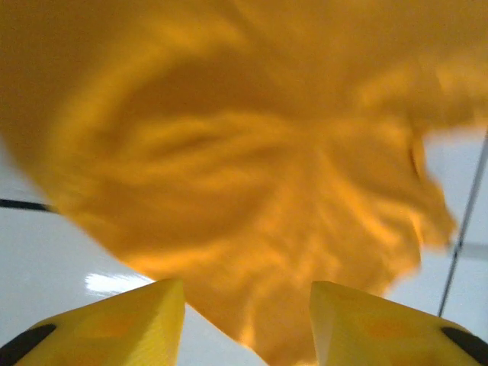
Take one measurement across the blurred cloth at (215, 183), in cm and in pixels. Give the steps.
Actual size: about 23.0 cm
Opposite edges: (35, 183), (437, 183)
Size in the image = 437 - 35 = 402 px
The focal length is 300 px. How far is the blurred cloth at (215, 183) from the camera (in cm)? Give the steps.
Distance = focal length * actual size / size in the image = 300 * 23.0 / 402 = 17.2 cm
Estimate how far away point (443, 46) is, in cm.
17.8
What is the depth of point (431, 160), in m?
0.199
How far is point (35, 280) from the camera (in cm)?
14.1
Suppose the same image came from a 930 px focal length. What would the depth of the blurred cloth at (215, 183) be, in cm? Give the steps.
Distance = focal length * actual size / size in the image = 930 * 23.0 / 402 = 53.2 cm
